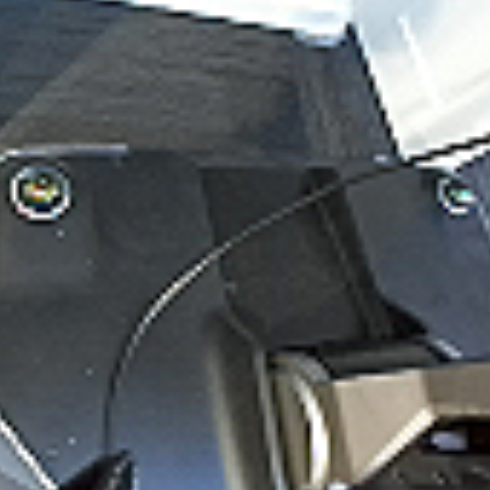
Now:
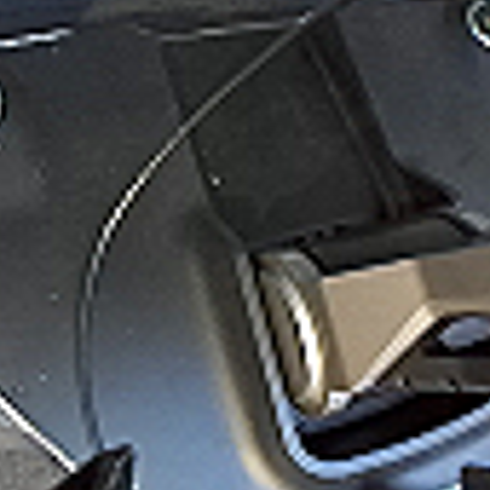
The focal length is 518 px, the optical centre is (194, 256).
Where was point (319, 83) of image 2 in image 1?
[320, 222]
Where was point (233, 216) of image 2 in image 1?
[245, 322]
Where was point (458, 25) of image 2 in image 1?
[430, 195]
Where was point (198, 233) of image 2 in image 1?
[219, 332]
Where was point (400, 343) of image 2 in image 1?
[403, 441]
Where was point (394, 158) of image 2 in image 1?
[380, 293]
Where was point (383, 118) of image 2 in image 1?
[372, 258]
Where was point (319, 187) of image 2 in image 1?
[317, 308]
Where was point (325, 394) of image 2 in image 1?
[326, 486]
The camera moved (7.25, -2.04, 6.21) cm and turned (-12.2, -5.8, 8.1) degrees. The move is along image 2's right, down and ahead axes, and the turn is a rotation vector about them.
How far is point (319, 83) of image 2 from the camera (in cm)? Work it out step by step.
Match in image 1: (320, 222)
Lens distortion: small
Corrected for the turn = (320, 222) rotated by (12.2, 5.8, -8.1) degrees = (369, 82)
Shift in x = 369 - 319 = 50 px
Pixels from centre = 369 - 194 = 175 px
Depth = (focal length * move right - pixels from centre * move ahead) / shift = (518 * 7.25 - 175 * 6.21) / 50 = (3755.5 - 1086.75) / 50 = 2668.75 / 50 = 53.4 cm
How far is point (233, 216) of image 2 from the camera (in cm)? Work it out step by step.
Match in image 1: (245, 322)
Lens distortion: small
Corrected for the turn = (245, 322) rotated by (12.2, 5.8, -8.1) degrees = (300, 200)
Shift in x = 300 - 233 = 67 px
Pixels from centre = 300 - 194 = 106 px
Depth = (focal length * move right - pixels from centre * move ahead) / shift = (518 * 7.25 - 106 * 6.21) / 67 = (3755.5 - 658.26) / 67 = 3097.24 / 67 = 46.2 cm
